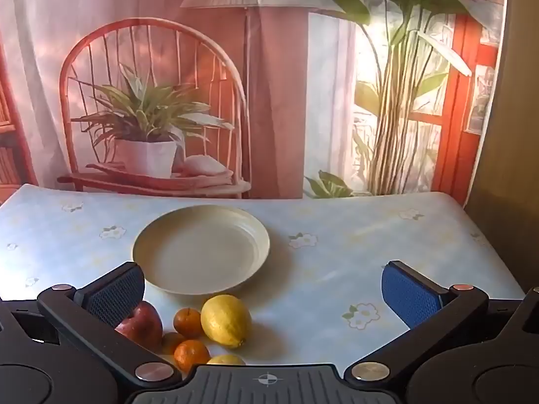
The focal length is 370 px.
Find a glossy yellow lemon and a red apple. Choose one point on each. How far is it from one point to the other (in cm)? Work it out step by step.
Glossy yellow lemon: at (226, 320), depth ≈ 36.4 cm
Red apple: at (142, 324), depth ≈ 35.1 cm
Gap in the image plane ≈ 8.7 cm
Depth gap = 36.4 − 35.1 = 1.3 cm
Distance = √(gap in the image plane² + depth gap²) = √(8.7² + 1.3²) = 8.8 cm
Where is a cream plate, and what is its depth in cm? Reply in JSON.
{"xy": [202, 250], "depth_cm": 52.8}
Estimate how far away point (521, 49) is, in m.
0.541
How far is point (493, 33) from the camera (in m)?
0.560
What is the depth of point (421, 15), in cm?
57.1
